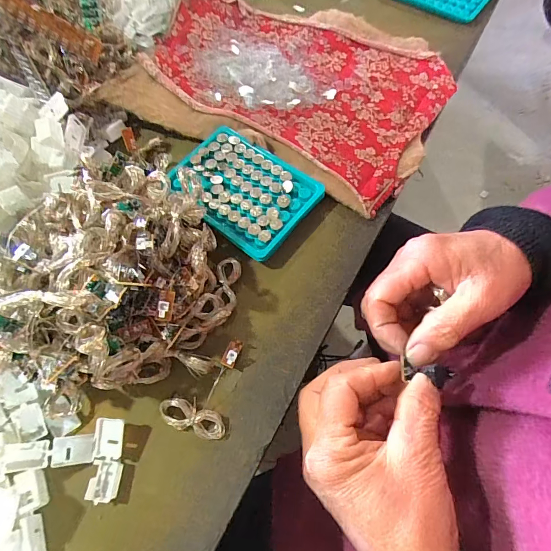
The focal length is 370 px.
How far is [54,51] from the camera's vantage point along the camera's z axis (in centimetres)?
35.6

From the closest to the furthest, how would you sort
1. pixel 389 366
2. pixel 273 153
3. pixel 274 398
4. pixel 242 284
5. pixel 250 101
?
1. pixel 389 366
2. pixel 274 398
3. pixel 242 284
4. pixel 273 153
5. pixel 250 101

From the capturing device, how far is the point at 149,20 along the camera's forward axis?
17.88 inches

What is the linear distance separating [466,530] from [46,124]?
43.2cm

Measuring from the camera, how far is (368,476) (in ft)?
0.64

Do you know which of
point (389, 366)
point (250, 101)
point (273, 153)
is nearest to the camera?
point (389, 366)

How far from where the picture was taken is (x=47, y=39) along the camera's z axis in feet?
1.15

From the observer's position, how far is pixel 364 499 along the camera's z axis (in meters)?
0.19

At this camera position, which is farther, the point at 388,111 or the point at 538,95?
the point at 538,95

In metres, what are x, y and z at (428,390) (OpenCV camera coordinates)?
(0.094, 0.071, 0.225)

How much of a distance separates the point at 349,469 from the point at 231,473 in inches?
4.09

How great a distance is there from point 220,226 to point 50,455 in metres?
0.21

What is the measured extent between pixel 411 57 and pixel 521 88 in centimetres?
125.0

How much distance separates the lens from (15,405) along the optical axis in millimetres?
263

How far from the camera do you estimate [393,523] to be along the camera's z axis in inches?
7.25

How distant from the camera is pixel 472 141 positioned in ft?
4.00

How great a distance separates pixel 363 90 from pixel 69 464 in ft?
1.43

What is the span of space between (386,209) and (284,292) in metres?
0.13

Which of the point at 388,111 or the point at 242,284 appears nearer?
the point at 242,284

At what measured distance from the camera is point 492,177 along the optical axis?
1.18 meters

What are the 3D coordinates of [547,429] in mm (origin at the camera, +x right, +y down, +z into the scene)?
(157, 89, 211)

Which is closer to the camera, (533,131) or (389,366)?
(389,366)

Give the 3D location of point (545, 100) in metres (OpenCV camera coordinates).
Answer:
(0.962, -0.623, 1.301)
